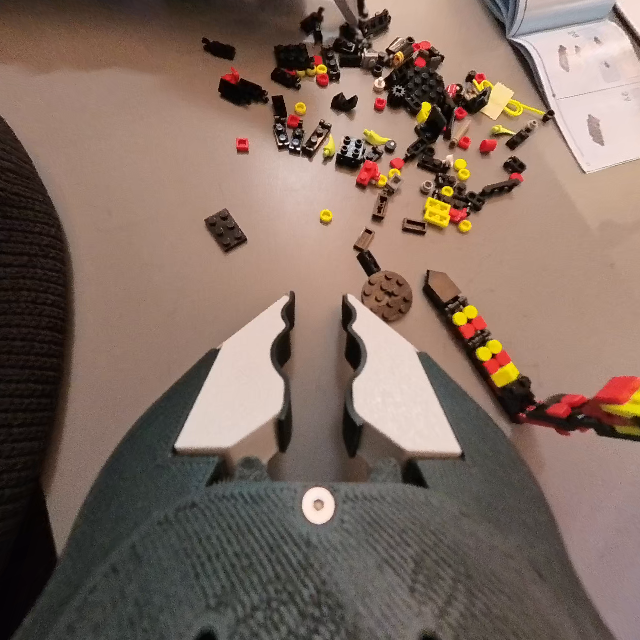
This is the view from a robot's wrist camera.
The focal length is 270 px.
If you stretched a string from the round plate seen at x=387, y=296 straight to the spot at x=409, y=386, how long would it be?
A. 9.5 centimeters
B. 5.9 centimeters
A. 9.5 centimeters
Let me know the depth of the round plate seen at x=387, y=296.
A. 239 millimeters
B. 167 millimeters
B. 167 millimeters
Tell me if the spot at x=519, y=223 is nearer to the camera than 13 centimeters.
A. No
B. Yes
A. No
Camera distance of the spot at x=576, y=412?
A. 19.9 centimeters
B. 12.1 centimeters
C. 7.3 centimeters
B. 12.1 centimeters
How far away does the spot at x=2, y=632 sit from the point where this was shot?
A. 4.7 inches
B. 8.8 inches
A. 4.7 inches
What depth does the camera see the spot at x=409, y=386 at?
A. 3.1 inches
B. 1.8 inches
A. 3.1 inches
